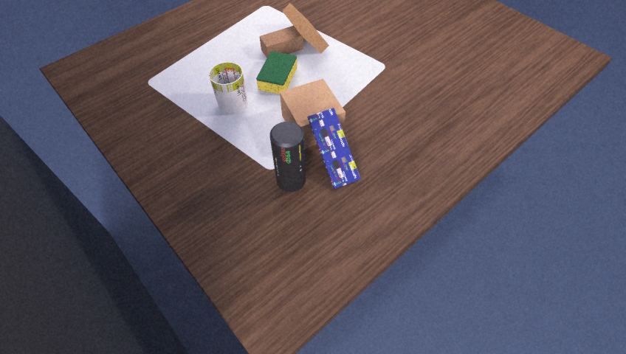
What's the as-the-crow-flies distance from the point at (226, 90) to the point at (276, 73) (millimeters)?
129
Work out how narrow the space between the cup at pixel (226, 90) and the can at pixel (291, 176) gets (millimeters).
175
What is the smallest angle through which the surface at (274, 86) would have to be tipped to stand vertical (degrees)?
1
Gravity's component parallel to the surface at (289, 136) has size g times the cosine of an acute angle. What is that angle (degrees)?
90
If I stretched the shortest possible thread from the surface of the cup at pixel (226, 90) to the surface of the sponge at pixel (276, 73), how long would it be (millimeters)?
32
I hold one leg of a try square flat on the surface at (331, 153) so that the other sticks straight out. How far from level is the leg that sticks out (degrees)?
59
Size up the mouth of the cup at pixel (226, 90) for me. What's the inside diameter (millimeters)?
62
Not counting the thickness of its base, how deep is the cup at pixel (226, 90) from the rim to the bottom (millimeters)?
75
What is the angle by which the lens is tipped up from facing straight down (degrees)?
35
